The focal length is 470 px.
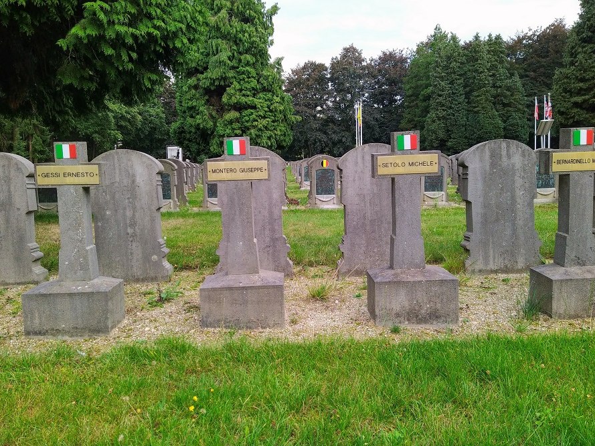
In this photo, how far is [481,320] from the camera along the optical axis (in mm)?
4580

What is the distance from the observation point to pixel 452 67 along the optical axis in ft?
146

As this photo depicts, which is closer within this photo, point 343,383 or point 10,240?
point 343,383

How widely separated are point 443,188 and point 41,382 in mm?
13794

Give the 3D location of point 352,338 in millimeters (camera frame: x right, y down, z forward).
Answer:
(458, 967, 3903)

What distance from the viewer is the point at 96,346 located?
4128 mm

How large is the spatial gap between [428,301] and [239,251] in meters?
1.91

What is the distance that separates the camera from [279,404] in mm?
2882

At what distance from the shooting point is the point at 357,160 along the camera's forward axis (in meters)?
6.71

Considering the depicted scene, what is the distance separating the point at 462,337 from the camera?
4.07 m

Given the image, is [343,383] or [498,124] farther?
[498,124]

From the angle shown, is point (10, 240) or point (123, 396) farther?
point (10, 240)

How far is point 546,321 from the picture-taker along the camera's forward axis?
176 inches

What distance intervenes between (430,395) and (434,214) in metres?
9.97

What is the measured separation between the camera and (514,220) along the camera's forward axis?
6.62 m

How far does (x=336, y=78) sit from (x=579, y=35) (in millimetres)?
26780

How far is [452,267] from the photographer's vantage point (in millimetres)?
6644

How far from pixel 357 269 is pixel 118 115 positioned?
35747mm

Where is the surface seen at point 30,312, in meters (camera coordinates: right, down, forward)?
(-2.47, 0.83, 4.29)

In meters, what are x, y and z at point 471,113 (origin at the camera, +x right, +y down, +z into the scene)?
(16.23, -10.24, 43.76)

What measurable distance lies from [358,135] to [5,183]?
39182 mm

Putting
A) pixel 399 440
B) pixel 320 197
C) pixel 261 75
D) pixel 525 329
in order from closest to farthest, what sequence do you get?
pixel 399 440, pixel 525 329, pixel 320 197, pixel 261 75

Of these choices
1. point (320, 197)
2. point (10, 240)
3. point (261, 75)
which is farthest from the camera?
point (261, 75)
